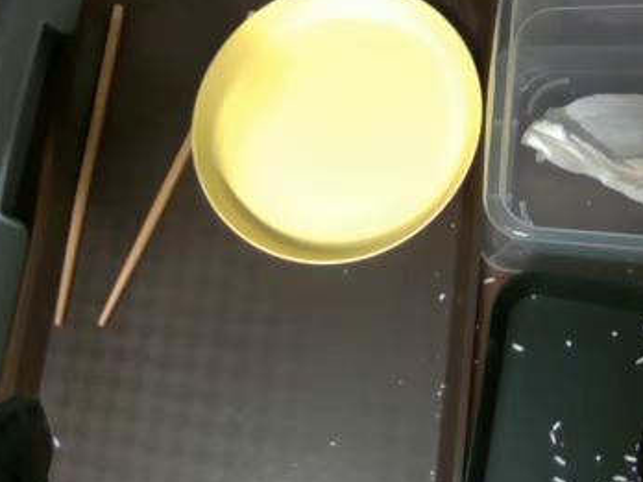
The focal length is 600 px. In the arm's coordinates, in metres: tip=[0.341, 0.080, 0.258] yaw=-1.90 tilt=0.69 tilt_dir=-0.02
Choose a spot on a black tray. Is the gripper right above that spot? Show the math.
Black tray: at (257, 405)
Going straight down, the gripper lands at: (452, 390)
Error right in the image ≈ -0.119 m
Error up in the image ≈ -0.010 m
Image right, in the arm's axes = (cos(yaw), sin(yaw)) = (cos(-1.90), sin(-1.90)) = (-0.323, -0.946)
Image up, in the arm's axes = (-sin(yaw), cos(yaw)) = (0.946, -0.323)
Move = error right × image right + error up × image up = -0.119 × (-0.323, -0.946) + (-0.010) × (0.946, -0.323) = (0.029, 0.116) m
Goal = tip + move = (0.341, 0.080) + (0.029, 0.116) = (0.370, 0.196) m
Length of the move = √(0.029² + 0.116²) = 0.120 m
Lined up (within 0.02 m)? 0.120 ≥ 0.02, so no
